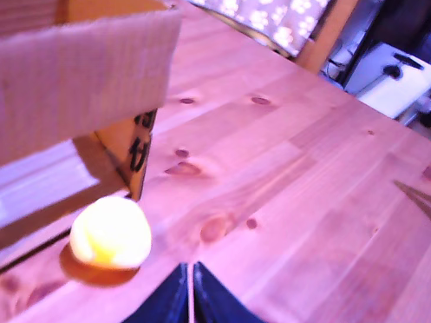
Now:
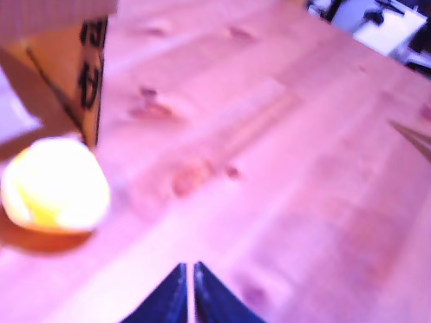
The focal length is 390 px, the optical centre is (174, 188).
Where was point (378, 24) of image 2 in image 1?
[397, 79]
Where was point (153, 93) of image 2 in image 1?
[186, 154]
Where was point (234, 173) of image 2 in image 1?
[253, 224]
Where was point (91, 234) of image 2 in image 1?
[137, 271]
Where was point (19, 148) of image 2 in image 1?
[83, 201]
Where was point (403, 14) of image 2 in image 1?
[422, 68]
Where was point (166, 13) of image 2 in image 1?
[198, 84]
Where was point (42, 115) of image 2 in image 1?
[100, 175]
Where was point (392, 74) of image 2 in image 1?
[399, 137]
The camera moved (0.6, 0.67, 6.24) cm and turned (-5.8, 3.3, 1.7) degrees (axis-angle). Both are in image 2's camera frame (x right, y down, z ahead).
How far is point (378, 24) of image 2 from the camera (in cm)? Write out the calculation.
In image 1: (397, 79)
Lens distortion: small
With the camera's turn undone = (397, 79) rotated by (5.8, -3.3, -1.7) degrees = (371, 33)
Parallax in y = 33 - 24 = 9 px, too small to triangulate
Estimated depth ≈ 143.3 cm
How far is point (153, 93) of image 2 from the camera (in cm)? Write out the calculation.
In image 1: (186, 154)
Lens distortion: small
With the camera's turn undone = (186, 154) rotated by (5.8, -3.3, -1.7) degrees = (162, 114)
Parallax in y = 114 - 93 = 21 px
Pixels from centre = 114 - 188 = -74 px
Depth = (focal length × move down - pixels from centre × move ahead) / parallax = (390 × 0.67 - (-74) × 6.24) / 21 = (261.3 - (-461.76)) / 21 = 723.06 / 21 = 34.4 cm
